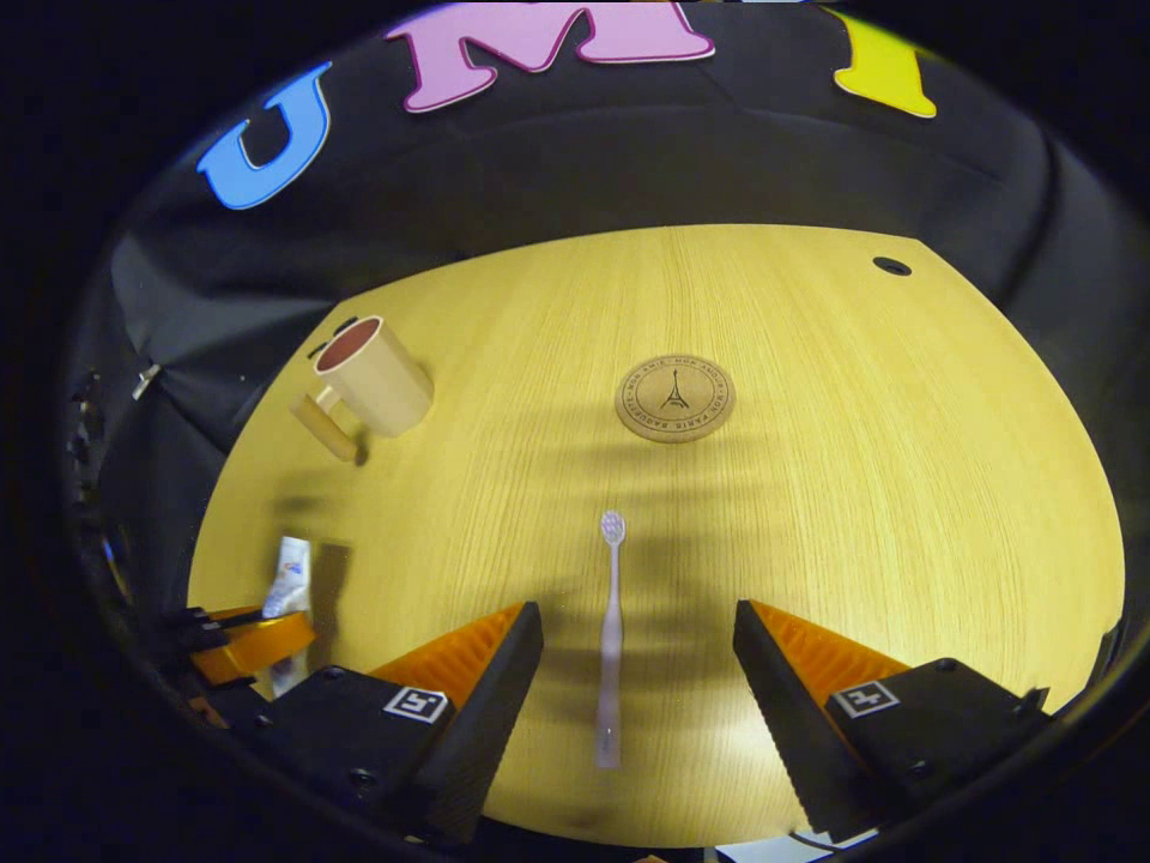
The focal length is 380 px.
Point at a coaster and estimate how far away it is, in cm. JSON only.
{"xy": [673, 399], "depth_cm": 29.0}
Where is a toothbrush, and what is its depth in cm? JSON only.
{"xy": [615, 529], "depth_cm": 23.1}
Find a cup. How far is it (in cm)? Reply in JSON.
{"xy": [370, 373], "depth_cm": 25.9}
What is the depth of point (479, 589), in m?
0.22
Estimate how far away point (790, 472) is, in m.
0.23
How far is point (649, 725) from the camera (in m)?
0.15
